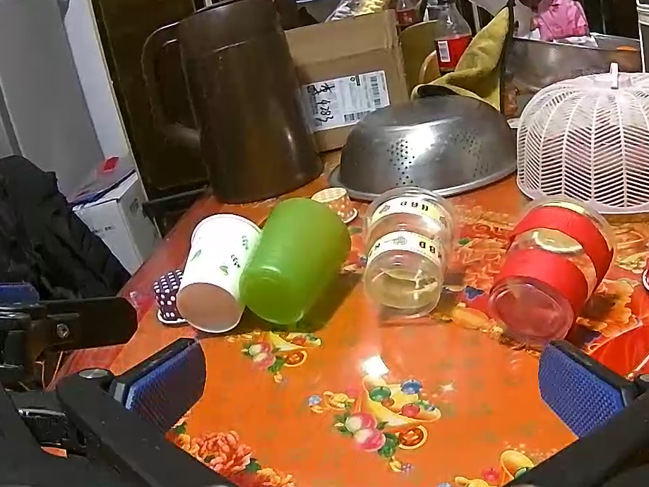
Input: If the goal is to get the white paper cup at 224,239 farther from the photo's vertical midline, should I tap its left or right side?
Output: Right.
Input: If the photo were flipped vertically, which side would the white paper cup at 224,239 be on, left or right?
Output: Left.
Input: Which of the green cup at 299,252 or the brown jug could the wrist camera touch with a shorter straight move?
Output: The green cup.
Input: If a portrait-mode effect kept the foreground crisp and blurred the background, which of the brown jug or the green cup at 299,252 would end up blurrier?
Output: The brown jug.
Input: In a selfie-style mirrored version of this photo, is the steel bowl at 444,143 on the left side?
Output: Yes.
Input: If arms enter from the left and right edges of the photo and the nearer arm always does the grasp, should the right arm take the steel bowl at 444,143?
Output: Yes.
